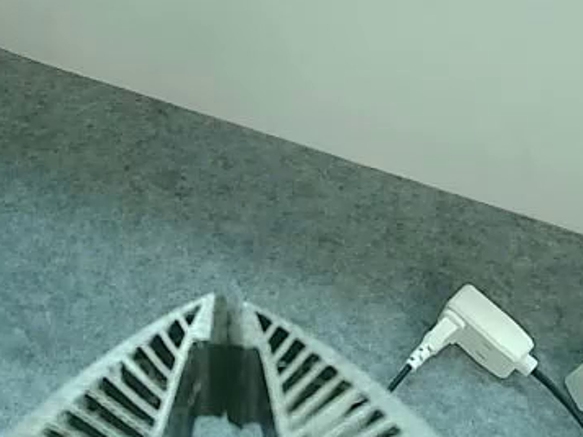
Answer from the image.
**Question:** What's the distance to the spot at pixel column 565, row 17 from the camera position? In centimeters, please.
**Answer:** 36.4 centimetres.

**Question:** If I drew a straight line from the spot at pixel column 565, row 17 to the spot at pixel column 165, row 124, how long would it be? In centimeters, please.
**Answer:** 26.9 centimetres.

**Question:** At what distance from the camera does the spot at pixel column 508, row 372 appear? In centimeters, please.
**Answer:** 40.6 centimetres.

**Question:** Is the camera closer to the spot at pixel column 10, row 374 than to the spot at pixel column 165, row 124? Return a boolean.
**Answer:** True

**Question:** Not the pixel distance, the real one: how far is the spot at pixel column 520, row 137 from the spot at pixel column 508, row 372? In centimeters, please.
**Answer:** 13.5 centimetres.

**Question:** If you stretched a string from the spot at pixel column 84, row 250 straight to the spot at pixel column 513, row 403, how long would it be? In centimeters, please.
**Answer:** 26.2 centimetres.

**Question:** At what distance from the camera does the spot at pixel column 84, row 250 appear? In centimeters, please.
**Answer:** 44.5 centimetres.

